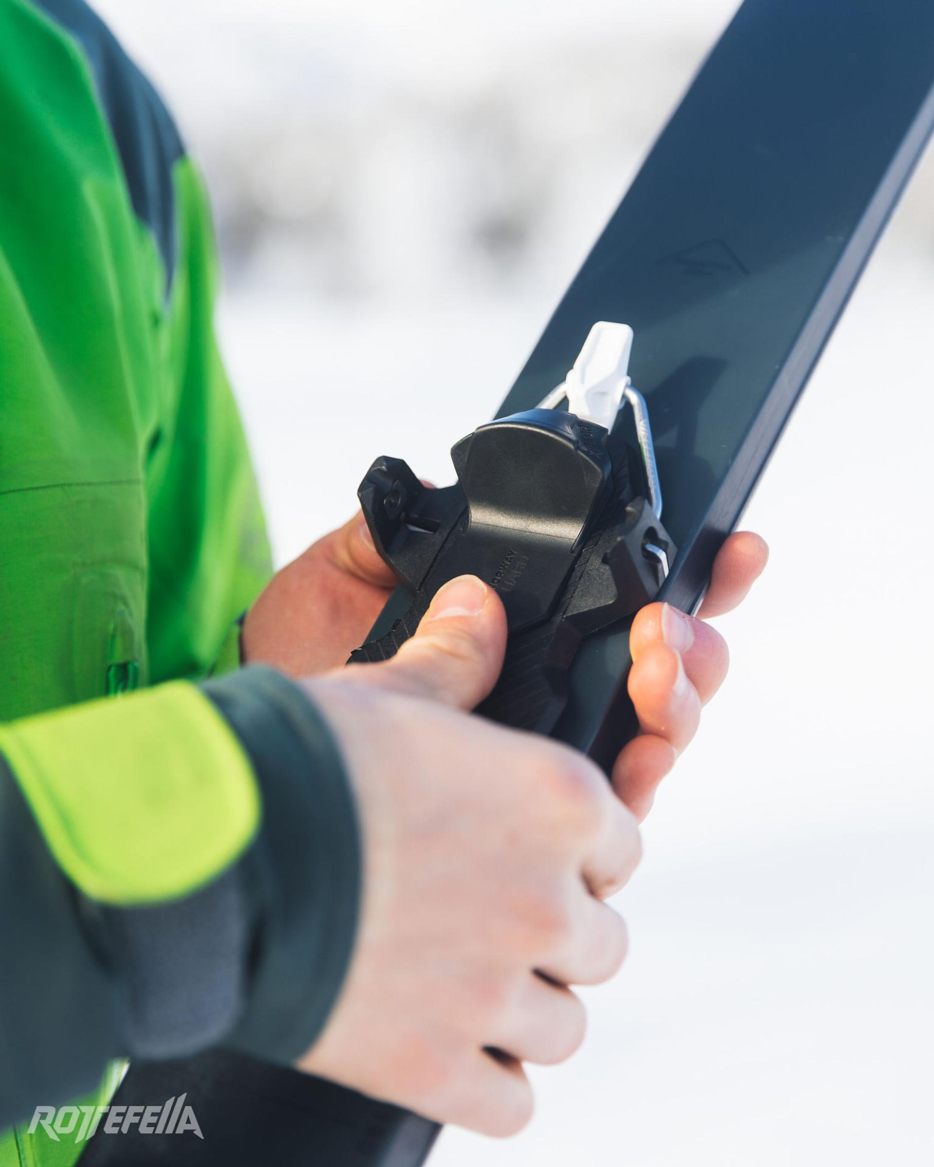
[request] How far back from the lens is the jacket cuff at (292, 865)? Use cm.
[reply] The jacket cuff at (292, 865) sits about 36.7 cm away.
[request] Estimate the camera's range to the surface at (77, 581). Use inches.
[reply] Somewhere near 21.6 in.
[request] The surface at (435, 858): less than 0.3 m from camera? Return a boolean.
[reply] false
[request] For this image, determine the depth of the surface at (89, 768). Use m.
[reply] The camera is 0.365 m from the surface at (89, 768).
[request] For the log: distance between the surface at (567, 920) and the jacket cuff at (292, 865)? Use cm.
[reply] Roughly 7.3 cm in a straight line.
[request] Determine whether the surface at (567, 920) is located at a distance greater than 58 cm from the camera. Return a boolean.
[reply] false
